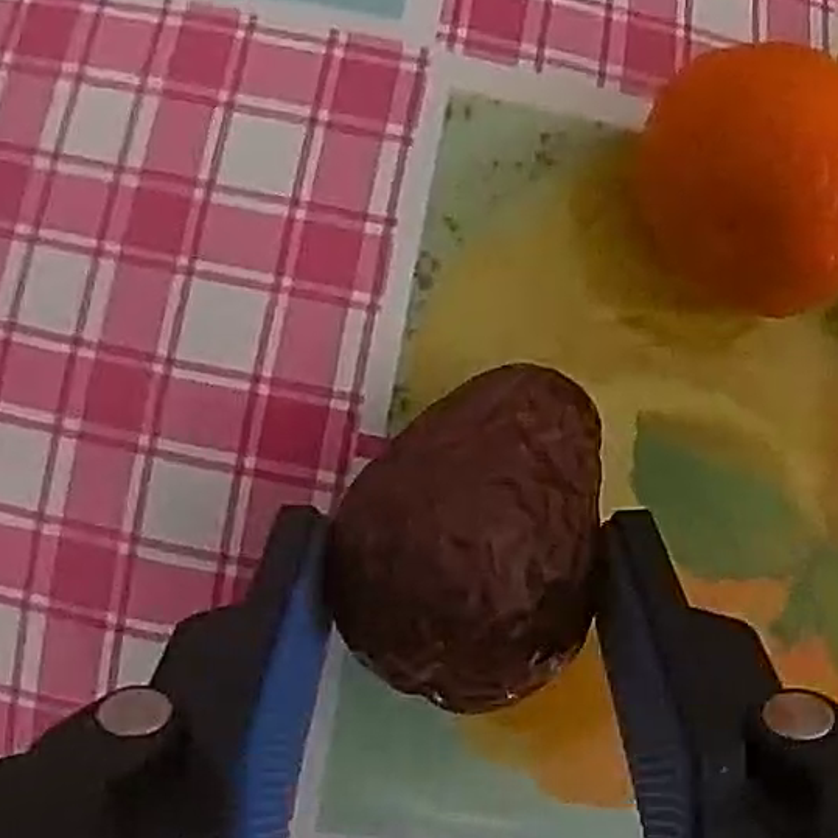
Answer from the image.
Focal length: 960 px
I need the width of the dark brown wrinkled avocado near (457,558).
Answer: 31 mm
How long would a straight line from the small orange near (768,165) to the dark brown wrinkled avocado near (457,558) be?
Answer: 63 mm
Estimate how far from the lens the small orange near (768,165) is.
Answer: 119 mm
